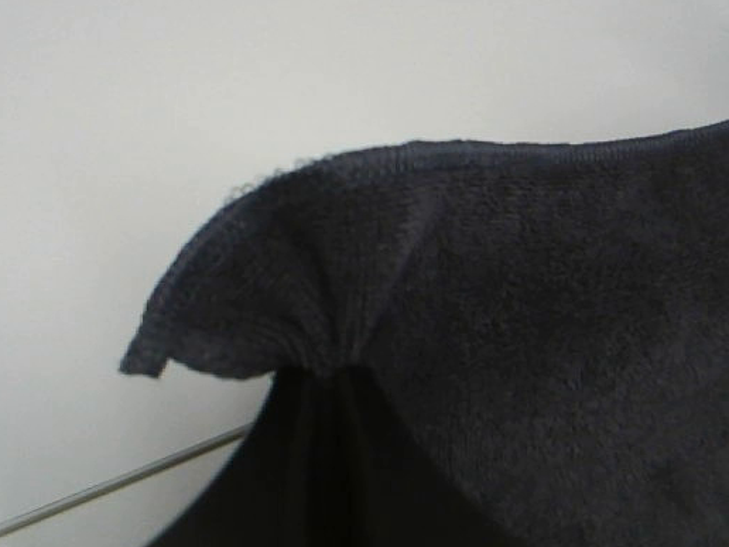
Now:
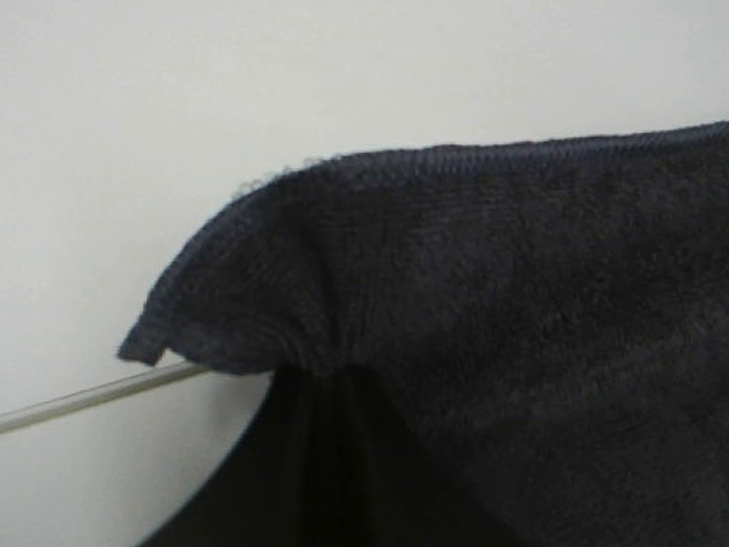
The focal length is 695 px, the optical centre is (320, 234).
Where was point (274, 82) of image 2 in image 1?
[187, 217]
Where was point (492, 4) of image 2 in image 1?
[361, 134]
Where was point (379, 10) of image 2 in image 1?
[270, 144]
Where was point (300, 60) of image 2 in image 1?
[207, 194]
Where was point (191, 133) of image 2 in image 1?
[121, 268]
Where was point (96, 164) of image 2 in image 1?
[45, 302]
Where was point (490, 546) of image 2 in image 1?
on the gripper
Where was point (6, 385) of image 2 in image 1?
out of view
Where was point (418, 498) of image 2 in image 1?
on the gripper
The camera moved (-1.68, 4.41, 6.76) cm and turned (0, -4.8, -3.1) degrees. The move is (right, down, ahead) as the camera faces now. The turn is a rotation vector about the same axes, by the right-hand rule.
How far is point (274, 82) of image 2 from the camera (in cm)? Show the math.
Same point in image 1: (187, 217)
Lens distortion: small
Without the rotation = (187, 217) rotated by (0, 4.8, 3.1) degrees = (248, 212)
Shift in y = 212 − 82 = 130 px
Pixels from centre = 212 − 234 = -22 px
Depth = (focal length × move down − pixels from centre × move ahead) / shift = (695 × 4.41 − (-22) × 6.76) / 130 = (3064.95 − (-148.72)) / 130 = 3213.67 / 130 = 24.7 cm
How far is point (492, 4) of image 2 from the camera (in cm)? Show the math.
Same point in image 1: (361, 134)
Lens distortion: small
Without the rotation = (361, 134) rotated by (0, 4.8, 3.1) degrees = (425, 137)
Shift in y = 137 − 4 = 133 px
Pixels from centre = 137 − 234 = -97 px
Depth = (focal length × move down − pixels from centre × move ahead) / shift = (695 × 4.41 − (-97) × 6.76) / 133 = (3064.95 − (-655.72)) / 133 = 3720.67 / 133 = 28.0 cm
